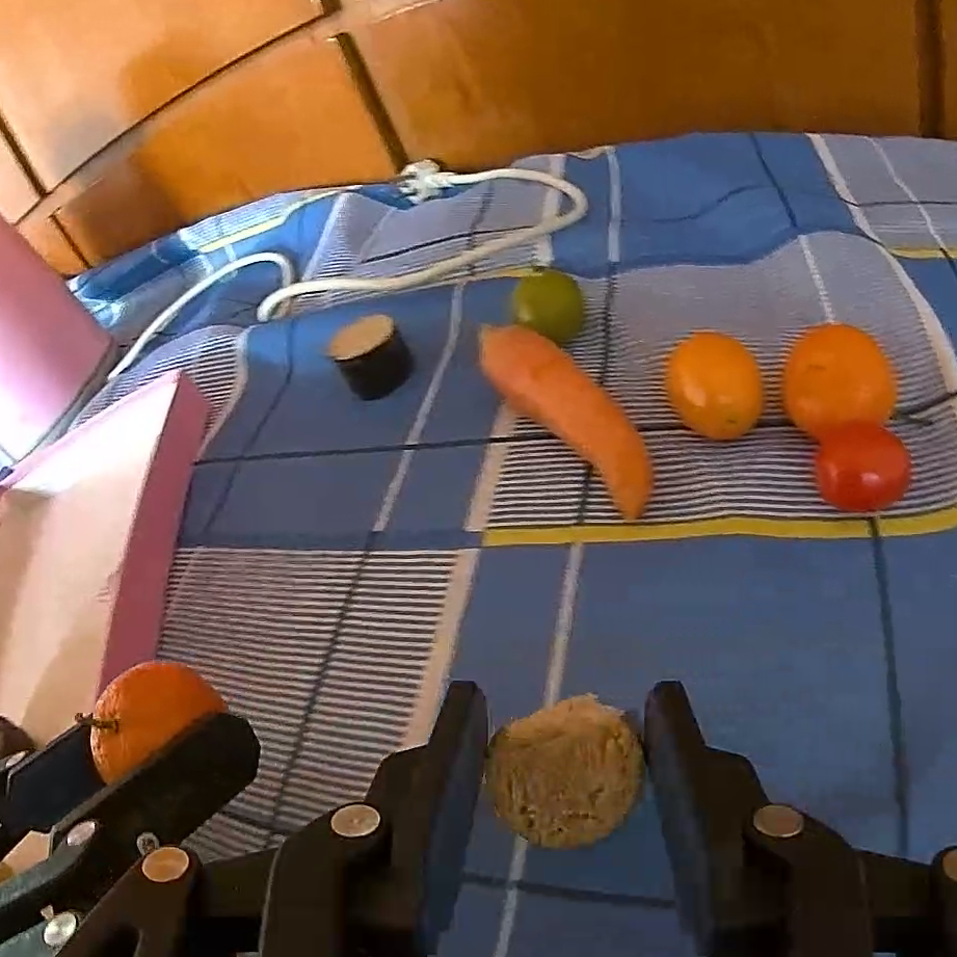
Shove the tomato at (861,466) toward the mandarin at (145,721): does it go left or right in this picture?

left

Numbering them 1 and 2 from the right in this photo, which gets number 1, the carrot or the dark cylinder at (369,357)?

the carrot

To approach the mandarin at (145,721) from the side away from the tomato at (861,466), do I come in from the left or right, in the camera view?

left

For a time-of-flight sensor at the lens, would the mandarin at (145,721) or the carrot return its echo earlier? Answer the mandarin at (145,721) or the carrot.

the mandarin

Which direction, as seen by the camera, would carry the dark cylinder at (369,357) away from the carrot rather than toward it: left or right?

left

